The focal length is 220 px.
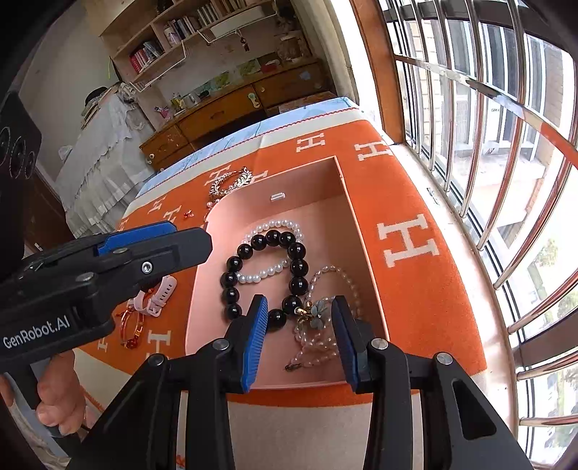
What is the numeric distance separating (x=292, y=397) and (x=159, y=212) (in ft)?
1.356

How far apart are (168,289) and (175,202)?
0.717 ft

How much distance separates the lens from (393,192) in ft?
0.673

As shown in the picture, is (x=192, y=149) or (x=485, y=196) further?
(x=192, y=149)

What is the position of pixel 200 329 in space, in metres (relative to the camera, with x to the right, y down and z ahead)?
(-0.074, 0.060, 0.146)

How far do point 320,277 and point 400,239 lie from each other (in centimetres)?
7.5

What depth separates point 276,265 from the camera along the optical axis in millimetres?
191

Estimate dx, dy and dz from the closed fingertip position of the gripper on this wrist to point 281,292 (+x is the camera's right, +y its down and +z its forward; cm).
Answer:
(-1.6, 0.0, 5.1)

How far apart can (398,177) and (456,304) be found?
0.488ft

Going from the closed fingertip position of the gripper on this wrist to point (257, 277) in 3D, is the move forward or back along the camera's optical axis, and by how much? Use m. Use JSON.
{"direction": "forward", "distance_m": 0.063}

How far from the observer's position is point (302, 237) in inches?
8.10

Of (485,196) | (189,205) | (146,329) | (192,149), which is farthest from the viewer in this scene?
(192,149)

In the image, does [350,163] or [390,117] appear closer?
[350,163]

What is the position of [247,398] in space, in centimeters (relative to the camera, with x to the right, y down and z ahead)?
(-3.9, 11.4, 13.7)

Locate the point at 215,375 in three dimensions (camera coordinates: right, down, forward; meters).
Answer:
(-0.028, 0.042, 0.060)

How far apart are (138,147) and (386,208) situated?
1654 mm

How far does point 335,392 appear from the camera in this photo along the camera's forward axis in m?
0.124

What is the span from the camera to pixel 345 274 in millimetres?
168

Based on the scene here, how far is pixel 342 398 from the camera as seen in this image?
0.119 metres

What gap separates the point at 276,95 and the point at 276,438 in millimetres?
1208

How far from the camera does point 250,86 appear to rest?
865 millimetres

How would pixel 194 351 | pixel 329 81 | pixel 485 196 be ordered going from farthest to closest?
pixel 329 81, pixel 485 196, pixel 194 351

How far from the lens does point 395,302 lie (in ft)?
0.479

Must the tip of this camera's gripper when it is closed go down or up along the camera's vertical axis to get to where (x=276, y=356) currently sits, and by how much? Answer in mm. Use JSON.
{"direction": "down", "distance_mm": 43}

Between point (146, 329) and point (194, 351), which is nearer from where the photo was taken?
point (194, 351)

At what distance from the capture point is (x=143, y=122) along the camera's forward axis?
111.2cm

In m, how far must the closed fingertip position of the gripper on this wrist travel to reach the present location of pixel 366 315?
0.047
